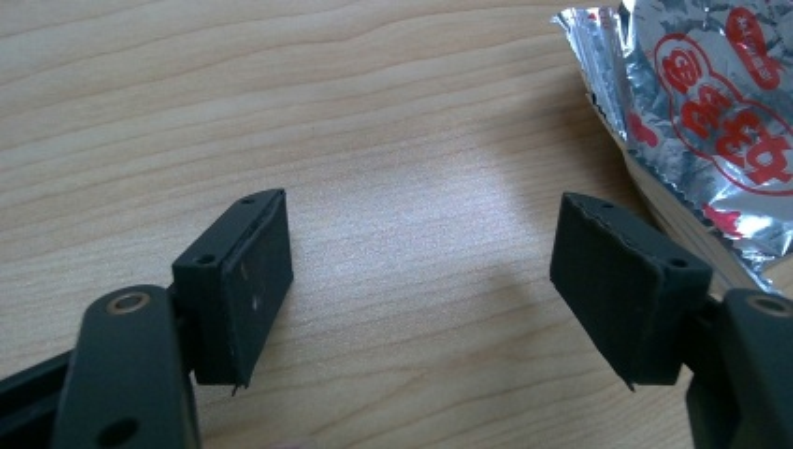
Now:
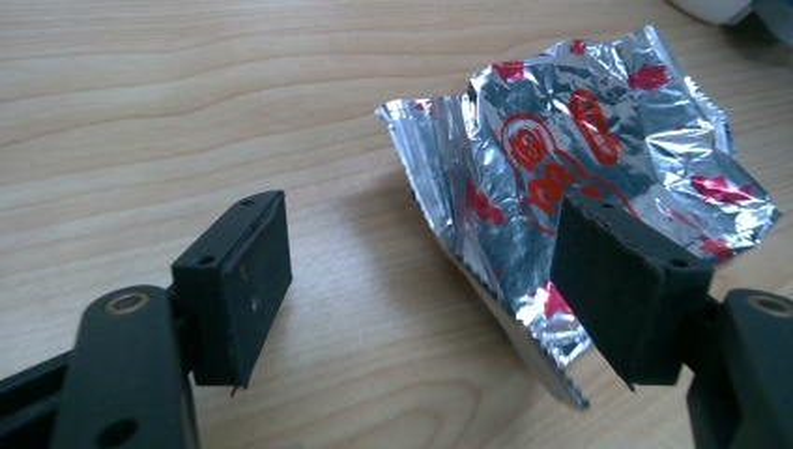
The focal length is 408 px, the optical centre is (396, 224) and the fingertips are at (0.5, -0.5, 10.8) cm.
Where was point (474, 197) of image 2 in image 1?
[630, 118]
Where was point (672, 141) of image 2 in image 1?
out of view
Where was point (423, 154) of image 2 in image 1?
[596, 63]
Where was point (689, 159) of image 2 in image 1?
out of view
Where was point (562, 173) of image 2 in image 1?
[717, 96]
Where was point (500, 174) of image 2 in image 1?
[653, 96]
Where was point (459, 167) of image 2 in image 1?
[620, 84]
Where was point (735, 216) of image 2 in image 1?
out of view
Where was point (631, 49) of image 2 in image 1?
out of view
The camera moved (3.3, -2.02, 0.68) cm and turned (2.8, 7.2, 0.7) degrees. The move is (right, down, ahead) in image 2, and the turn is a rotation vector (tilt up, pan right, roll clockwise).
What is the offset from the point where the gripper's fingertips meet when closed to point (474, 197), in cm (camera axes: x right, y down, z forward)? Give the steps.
Match in image 1: (630, 118)
Lens distortion: small
Corrected for the turn = (630, 118) rotated by (-2.8, -7.2, -0.7) degrees = (563, 142)
Shift in x = 563 - 474 = 89 px
Pixels from centre = 563 - 396 = 167 px
Depth = (focal length × move right - pixels from centre × move ahead) / shift = (408 × 3.3 - 167 × 0.68) / 89 = (1346.4 - 113.56) / 89 = 1232.84 / 89 = 13.9 cm
Right of the camera = (x - centre x) × depth / focal length = (474 - 396) × 13.9 / 408 = 2.7 cm
Down from the camera = (y - centre y) × depth / focal length = (197 - 224) × 13.9 / 408 = -0.9 cm
Offset = (right, down, depth) - fingertips = (2.7, -0.9, 13.9) - (0.5, -0.5, 10.8) = (2.2, -0.4, 3.1) cm
Would the fingertips close on that exact spot? no
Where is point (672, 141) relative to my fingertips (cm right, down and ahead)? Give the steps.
Match in image 1: out of view, so can't triangulate
Depth by eye ≈ 17.1 cm
Right of the camera = (x - centre x) × depth / focal length = (672 - 396) × 17.1 / 408 = 11.6 cm
Down from the camera = (y - centre y) × depth / focal length = (141 - 224) × 17.1 / 408 = -3.5 cm
Offset = (right, down, depth) - fingertips = (11.6, -3.5, 17.1) - (0.5, -0.5, 10.8) = (11.1, -3.0, 6.3) cm
Would the fingertips close on that exact spot? no
